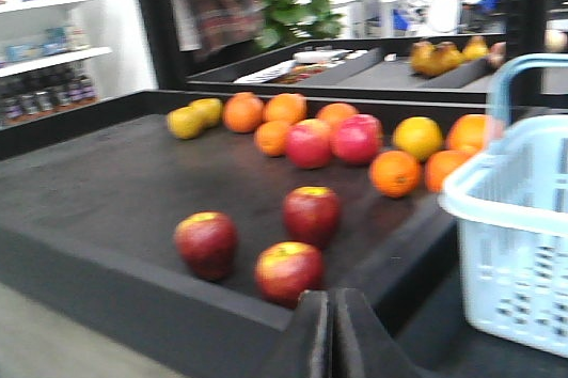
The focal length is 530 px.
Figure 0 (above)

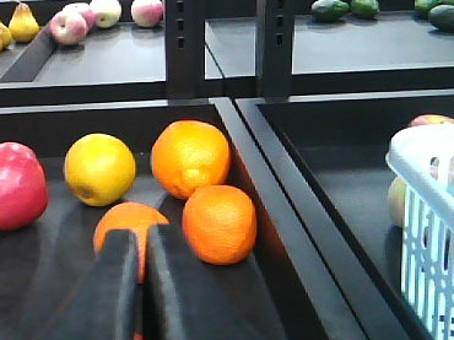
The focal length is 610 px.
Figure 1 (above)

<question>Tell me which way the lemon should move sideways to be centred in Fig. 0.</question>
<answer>right</answer>
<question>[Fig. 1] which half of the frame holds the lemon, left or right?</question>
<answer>left</answer>
